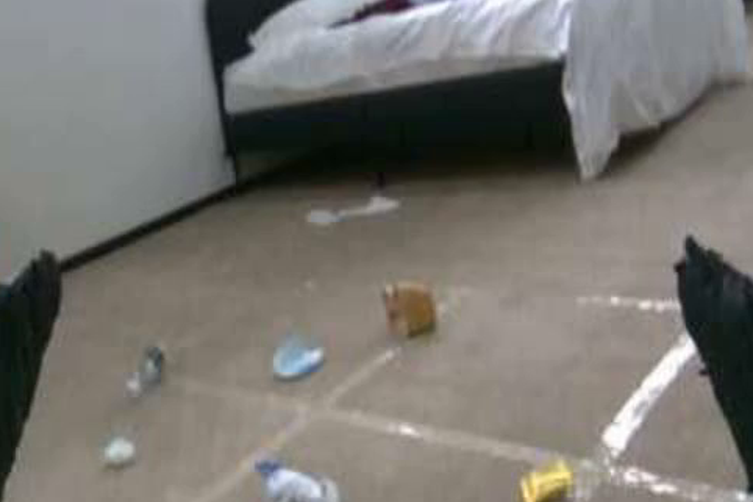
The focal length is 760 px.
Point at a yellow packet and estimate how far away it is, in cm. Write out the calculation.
Pixel: (547, 485)
Edges: (521, 496), (572, 474)
Apparent size = sqrt((572 - 521)^2 + (496 - 474)^2) = 56 px
Actual size: about 8.3 cm
Distance from the camera = focal length * actual size / apparent size = 760 * 8.3 / 56 = 112.6 cm
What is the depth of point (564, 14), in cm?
267.2
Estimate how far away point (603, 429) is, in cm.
131.4
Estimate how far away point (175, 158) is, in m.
3.841
